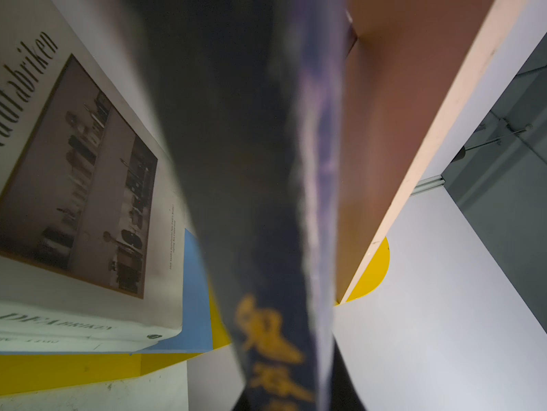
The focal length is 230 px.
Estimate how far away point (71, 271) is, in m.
0.134
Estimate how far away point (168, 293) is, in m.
0.224
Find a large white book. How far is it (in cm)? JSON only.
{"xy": [82, 207], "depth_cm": 15.1}
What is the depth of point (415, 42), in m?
0.089
